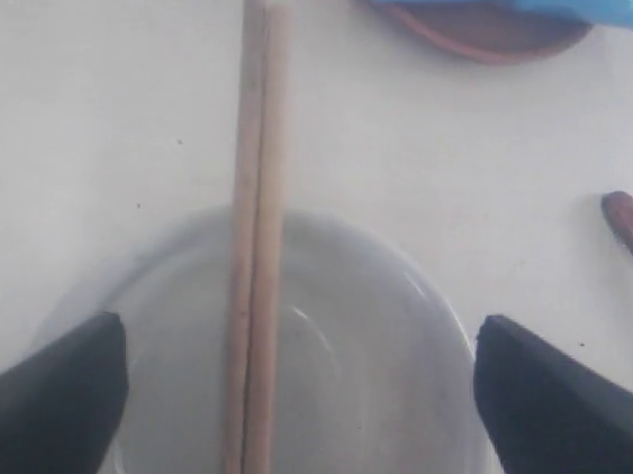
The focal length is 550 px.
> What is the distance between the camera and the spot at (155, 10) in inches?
Around 7.8 inches.
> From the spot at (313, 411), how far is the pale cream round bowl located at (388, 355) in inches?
That's roughly 1.4 inches.
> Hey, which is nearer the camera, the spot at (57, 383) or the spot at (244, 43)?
The spot at (57, 383) sits closer.
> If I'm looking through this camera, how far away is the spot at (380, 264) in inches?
Depth: 8.6 inches.
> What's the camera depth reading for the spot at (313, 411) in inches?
It's roughly 8.0 inches from the lens.
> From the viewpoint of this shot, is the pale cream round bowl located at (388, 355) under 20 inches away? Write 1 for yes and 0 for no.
1
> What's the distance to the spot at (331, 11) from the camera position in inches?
I'd say 8.6 inches.
